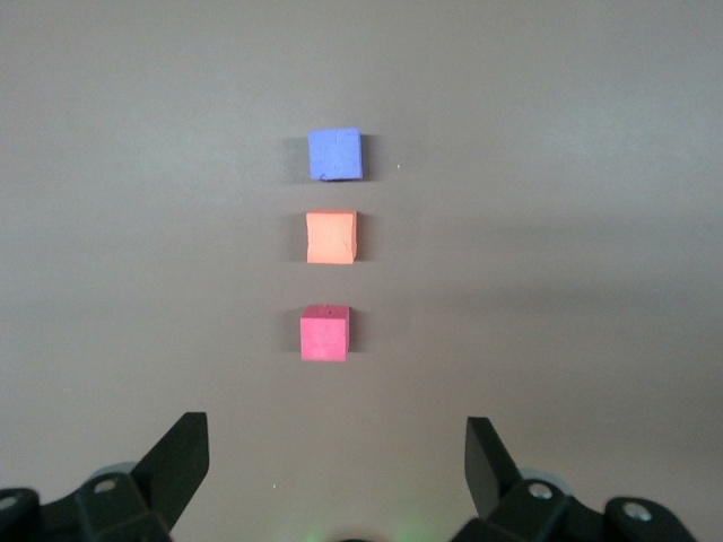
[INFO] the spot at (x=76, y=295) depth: 0.65m.
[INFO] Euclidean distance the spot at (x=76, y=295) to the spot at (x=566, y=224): 0.71m.
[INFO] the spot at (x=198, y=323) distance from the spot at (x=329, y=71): 0.40m.
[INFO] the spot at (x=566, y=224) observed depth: 0.59m.
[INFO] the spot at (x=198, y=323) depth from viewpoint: 0.65m.
